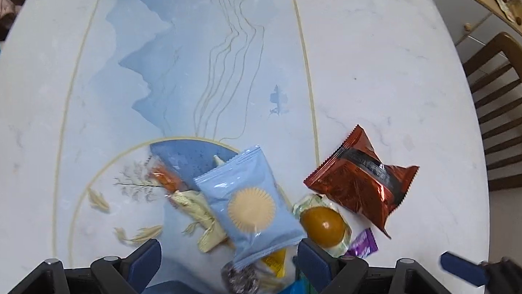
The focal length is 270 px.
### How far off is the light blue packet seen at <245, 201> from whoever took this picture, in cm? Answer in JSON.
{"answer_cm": 20.8}

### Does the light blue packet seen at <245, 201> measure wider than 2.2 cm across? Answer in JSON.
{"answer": true}

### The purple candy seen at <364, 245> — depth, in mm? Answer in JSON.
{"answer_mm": 260}

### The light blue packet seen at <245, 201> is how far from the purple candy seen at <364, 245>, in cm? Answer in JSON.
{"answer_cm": 15.2}

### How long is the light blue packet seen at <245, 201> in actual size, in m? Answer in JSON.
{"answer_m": 0.082}

